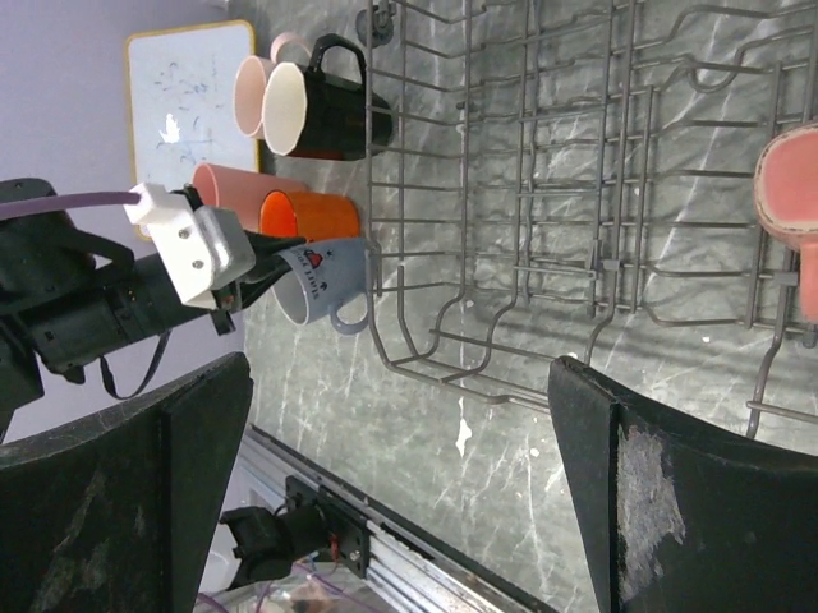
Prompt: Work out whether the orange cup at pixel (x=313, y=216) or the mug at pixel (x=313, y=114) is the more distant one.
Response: The orange cup.

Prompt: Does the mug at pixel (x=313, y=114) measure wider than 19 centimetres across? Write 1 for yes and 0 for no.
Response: 0

